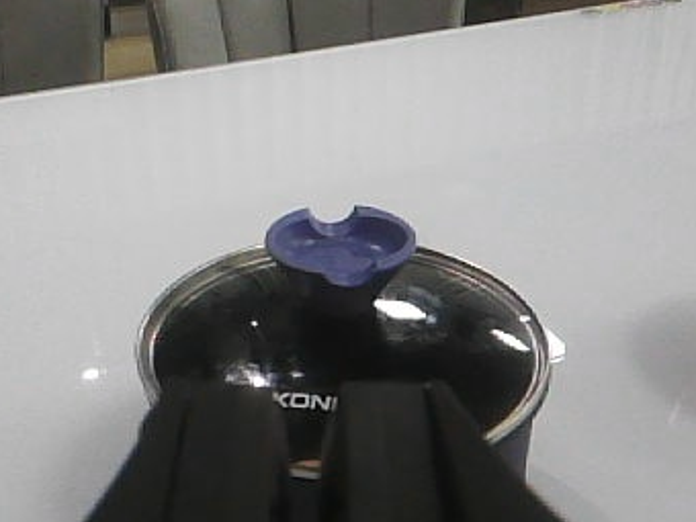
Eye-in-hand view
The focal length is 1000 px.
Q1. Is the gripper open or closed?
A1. Slightly open

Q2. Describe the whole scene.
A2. A pot with a dark, see-through lid sits on a glossy white table, with the black fingers of a gripper in front of it. The lid has a metal rim and a knob with a notched, hollow top. Grey upholstered seats can be seen beyond the far edge of the table.

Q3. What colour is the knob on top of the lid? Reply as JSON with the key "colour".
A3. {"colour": "blue"}

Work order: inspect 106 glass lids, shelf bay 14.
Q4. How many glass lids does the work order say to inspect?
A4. The work order says to inspect 106 glass lids.

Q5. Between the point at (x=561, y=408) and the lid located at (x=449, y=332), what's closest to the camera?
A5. the lid located at (x=449, y=332)

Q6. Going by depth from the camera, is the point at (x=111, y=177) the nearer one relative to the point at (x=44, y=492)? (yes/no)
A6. no

